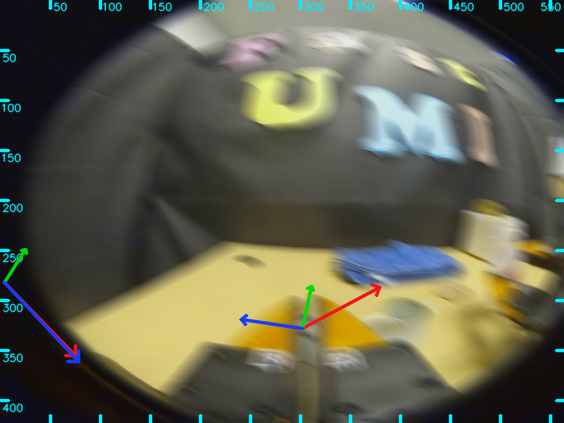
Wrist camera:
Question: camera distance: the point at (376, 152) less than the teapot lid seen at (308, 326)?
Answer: no

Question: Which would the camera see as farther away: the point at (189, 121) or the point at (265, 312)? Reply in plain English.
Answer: Of the pair the point at (189, 121) and the point at (265, 312), the one farther out is the point at (189, 121).

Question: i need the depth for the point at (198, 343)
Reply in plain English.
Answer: The distance from the camera to the point at (198, 343) is 18.5 centimeters.

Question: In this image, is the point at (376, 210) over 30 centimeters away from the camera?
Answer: yes

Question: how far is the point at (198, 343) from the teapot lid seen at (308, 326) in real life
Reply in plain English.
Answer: The Euclidean distance from the teapot lid seen at (308, 326) to the point at (198, 343) measures 21.8 centimeters.

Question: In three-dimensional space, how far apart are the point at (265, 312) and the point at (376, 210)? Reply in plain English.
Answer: The real-world distance between the point at (265, 312) and the point at (376, 210) is approximately 49.3 centimeters.

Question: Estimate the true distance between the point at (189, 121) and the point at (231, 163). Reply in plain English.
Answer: The Euclidean distance from the point at (189, 121) to the point at (231, 163) measures 32.7 centimeters.

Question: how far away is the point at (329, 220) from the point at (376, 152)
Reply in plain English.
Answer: The segment joining the point at (376, 152) and the point at (329, 220) has a length of 31.1 centimeters.

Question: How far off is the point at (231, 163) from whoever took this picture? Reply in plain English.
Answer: The point at (231, 163) appears at a camera distance of 65.2 centimeters.

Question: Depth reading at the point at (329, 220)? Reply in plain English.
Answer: Relative to the camera, the point at (329, 220) sits at a depth of 61.4 centimeters.

